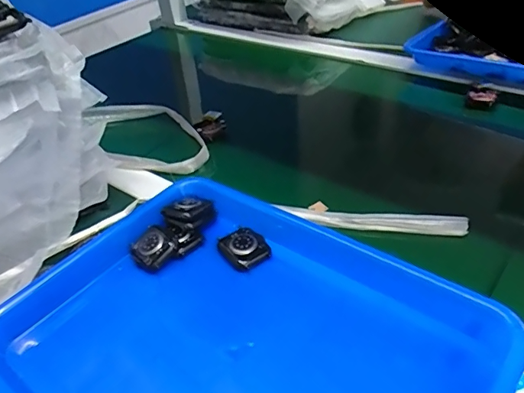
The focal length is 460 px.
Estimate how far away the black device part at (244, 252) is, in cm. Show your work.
Edges: (225, 259), (263, 237)
Physical span ≈ 3.9 cm
Span in pixels = √((263 - 225)² + (259 - 237)²) = 44 px
Depth = focal length × physical span / span in pixels = 460 × 3.9 / 44 = 40.8 cm
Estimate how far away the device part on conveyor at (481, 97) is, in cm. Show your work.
Edges: (465, 97), (497, 97)
Physical span ≈ 4.2 cm
Span in pixels = 497 - 465 = 32 px
Depth = focal length × physical span / span in pixels = 460 × 4.2 / 32 = 60.4 cm
